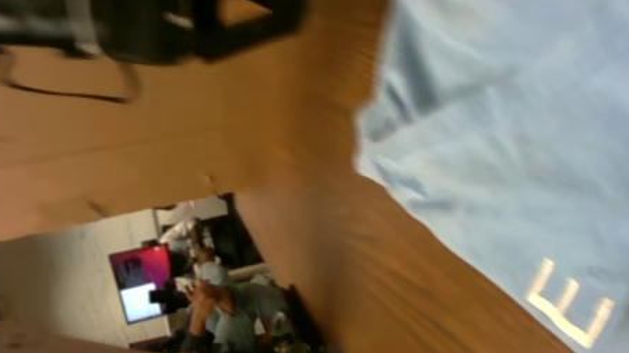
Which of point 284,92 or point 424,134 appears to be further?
point 284,92

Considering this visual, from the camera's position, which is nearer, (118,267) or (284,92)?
(284,92)

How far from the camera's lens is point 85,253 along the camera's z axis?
11.588 ft

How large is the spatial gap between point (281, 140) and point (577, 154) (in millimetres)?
439

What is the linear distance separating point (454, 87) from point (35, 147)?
85.8 cm

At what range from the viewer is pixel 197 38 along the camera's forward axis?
0.23 meters

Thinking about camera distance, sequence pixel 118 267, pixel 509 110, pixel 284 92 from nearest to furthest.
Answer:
pixel 509 110, pixel 284 92, pixel 118 267

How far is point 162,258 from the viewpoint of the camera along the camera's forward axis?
9.929ft

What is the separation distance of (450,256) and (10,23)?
279 mm

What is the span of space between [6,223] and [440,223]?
0.92 m

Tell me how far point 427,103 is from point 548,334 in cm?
12.4

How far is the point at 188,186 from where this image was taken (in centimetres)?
97.9

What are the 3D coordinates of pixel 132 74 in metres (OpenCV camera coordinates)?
(-0.344, -0.192, 0.863)

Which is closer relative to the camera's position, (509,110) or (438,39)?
(509,110)

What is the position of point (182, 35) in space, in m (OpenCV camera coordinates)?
(-0.064, -0.068, 0.224)

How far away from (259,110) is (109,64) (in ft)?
1.20

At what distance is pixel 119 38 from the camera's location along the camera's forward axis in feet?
0.78

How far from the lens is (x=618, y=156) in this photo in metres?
0.14

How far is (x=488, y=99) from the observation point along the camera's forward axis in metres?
0.20

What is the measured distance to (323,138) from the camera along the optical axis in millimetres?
434

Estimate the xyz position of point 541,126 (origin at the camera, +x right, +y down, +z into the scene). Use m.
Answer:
(0.086, -0.019, 0.172)

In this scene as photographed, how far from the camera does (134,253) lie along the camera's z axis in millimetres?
3019

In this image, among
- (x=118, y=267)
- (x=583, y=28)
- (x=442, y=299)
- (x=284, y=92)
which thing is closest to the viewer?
(x=583, y=28)
